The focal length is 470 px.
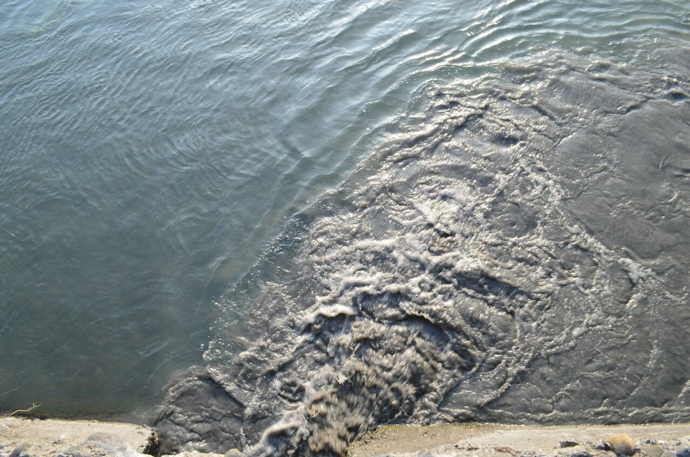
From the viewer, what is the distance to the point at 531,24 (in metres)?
8.45

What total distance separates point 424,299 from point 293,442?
1.95 metres

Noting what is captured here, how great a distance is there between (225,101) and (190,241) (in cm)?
308

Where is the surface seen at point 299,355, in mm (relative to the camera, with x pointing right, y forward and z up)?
(-474, 4949, -1326)

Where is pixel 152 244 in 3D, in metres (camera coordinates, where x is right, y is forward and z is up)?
(-2.64, 6.50, -0.21)

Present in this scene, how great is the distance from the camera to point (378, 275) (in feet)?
17.7

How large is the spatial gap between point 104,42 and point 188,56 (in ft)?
7.60

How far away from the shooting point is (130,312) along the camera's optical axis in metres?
5.83

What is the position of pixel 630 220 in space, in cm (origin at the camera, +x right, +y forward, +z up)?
(329, 545, 9)

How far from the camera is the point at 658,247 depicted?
5.18m

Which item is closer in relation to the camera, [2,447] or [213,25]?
[2,447]

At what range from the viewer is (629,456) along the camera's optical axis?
3350mm

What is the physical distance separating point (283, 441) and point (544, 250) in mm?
3414

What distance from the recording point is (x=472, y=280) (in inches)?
204

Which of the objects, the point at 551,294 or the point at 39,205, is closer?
the point at 551,294

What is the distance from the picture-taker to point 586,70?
7312 millimetres

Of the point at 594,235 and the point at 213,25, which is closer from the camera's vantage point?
the point at 594,235

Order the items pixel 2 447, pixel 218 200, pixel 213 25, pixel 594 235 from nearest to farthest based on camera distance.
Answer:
pixel 2 447
pixel 594 235
pixel 218 200
pixel 213 25

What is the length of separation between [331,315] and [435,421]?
5.00 feet

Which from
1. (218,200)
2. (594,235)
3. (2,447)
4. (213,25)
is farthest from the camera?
(213,25)

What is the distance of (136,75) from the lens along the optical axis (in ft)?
30.3

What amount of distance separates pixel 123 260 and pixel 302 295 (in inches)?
105

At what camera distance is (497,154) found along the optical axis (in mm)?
6395
